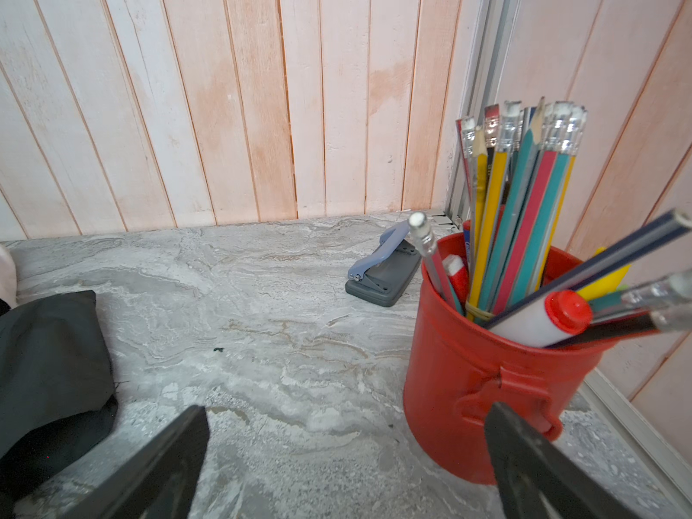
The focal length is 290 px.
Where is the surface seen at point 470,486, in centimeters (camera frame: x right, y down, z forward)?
(7.9, 13.4, 18.4)

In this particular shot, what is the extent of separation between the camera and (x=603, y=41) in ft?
0.785

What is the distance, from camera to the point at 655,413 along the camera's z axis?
22.1 cm

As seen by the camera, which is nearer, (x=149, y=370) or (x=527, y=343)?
(x=527, y=343)

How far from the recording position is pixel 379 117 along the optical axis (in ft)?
1.434

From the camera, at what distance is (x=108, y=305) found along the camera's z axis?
329 mm

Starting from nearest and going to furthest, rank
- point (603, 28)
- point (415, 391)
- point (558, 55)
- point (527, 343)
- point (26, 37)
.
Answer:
point (527, 343) → point (415, 391) → point (603, 28) → point (558, 55) → point (26, 37)

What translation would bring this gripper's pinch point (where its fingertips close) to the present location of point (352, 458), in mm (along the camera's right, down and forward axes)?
(2, 76, 103)

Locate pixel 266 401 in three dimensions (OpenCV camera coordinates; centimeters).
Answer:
(-6.3, 10.5, 23.3)

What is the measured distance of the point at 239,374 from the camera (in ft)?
0.832

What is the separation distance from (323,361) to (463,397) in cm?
13.5

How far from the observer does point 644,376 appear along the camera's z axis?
22.8cm

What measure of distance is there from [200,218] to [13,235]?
0.897 feet

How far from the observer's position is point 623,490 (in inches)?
7.34

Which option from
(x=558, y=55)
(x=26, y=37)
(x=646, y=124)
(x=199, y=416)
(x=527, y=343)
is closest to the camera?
(x=199, y=416)

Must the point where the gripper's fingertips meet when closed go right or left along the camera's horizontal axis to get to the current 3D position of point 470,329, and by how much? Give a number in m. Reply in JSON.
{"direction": "right", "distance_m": 0.059}

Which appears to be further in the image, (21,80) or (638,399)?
(21,80)

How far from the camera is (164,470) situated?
2.77 inches

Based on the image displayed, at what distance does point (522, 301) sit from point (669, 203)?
18.3cm

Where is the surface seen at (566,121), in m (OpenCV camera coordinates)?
(0.093, -0.054, 0.121)

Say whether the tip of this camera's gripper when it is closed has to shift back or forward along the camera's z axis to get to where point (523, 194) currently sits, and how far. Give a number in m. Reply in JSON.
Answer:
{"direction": "forward", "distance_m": 0.041}

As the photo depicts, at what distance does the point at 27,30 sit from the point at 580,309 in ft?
1.887

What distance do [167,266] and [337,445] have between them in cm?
31.7

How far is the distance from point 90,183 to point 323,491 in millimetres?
497

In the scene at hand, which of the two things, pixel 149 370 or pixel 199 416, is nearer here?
pixel 199 416

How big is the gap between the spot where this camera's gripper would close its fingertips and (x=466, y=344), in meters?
0.079

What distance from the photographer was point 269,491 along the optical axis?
0.604 feet
